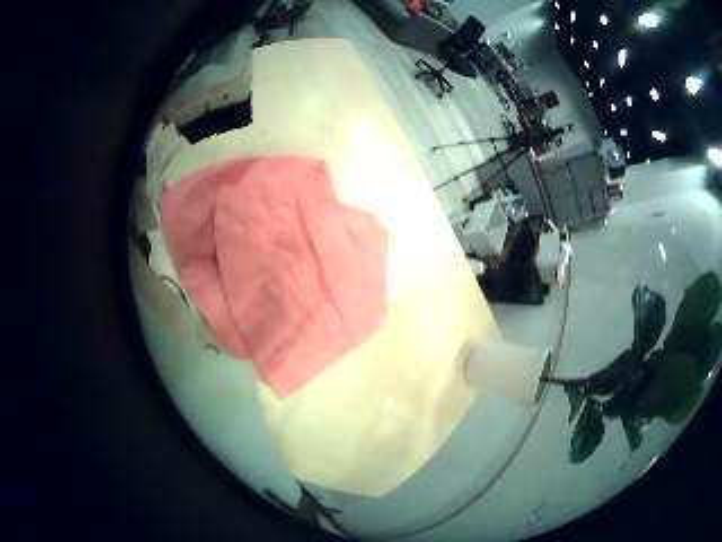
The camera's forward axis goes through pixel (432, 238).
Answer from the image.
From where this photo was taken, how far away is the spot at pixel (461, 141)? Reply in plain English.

That's 2.03 m.

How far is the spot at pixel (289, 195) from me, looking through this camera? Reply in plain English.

Roughly 0.19 m from the viewpoint.

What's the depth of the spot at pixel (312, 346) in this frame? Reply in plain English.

Close to 0.17 m.

